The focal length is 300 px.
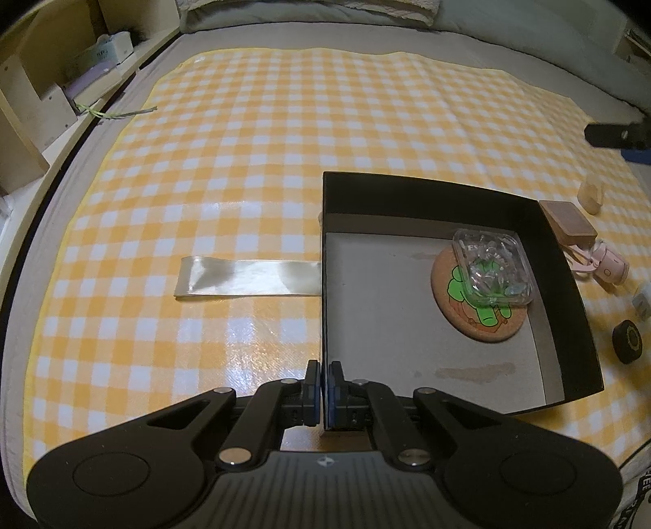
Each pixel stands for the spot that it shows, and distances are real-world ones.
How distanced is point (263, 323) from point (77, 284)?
0.631ft

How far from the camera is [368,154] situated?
0.321 meters

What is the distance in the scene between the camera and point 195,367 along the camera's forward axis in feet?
0.652

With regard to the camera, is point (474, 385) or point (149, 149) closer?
point (474, 385)

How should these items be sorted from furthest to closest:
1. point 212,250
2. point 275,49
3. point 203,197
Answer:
point 275,49, point 203,197, point 212,250

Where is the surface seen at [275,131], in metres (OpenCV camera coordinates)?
(-0.060, -0.203, 0.330)

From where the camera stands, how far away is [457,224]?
249 mm

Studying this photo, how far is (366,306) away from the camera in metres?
0.231

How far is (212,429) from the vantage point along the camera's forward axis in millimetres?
71

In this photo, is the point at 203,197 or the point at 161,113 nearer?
the point at 203,197

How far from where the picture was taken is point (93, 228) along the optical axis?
24.5 cm

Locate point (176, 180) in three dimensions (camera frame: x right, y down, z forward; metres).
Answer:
(-0.158, -0.124, 0.280)

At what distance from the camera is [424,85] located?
0.406 meters

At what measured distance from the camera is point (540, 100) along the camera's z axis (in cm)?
43.8

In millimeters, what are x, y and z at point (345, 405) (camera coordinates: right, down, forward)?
(7, 36, 98)

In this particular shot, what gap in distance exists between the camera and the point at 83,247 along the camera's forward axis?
0.234 meters

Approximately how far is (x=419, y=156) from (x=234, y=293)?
0.871 ft

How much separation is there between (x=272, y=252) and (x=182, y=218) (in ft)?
0.326

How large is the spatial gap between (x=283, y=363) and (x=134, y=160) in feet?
1.020

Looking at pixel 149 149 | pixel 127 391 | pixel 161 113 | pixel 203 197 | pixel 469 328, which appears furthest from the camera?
pixel 161 113

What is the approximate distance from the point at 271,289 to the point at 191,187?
0.150 metres

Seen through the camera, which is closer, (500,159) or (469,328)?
(469,328)

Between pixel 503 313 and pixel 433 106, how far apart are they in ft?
1.131
